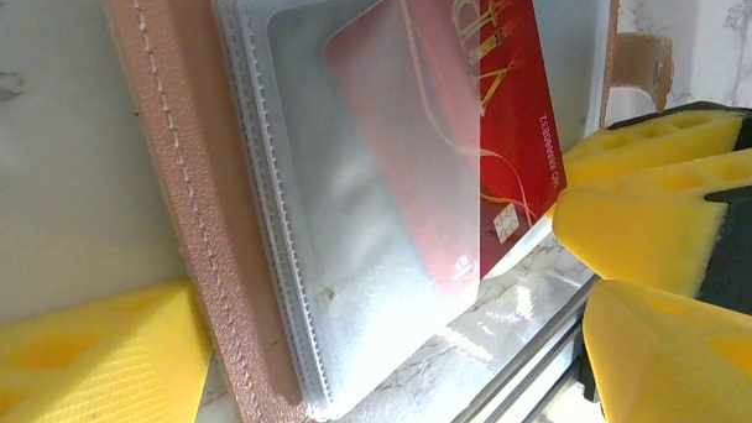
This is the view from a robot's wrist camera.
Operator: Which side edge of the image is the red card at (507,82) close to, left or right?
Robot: Right.
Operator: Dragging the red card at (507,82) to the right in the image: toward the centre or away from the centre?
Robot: Away from the centre.
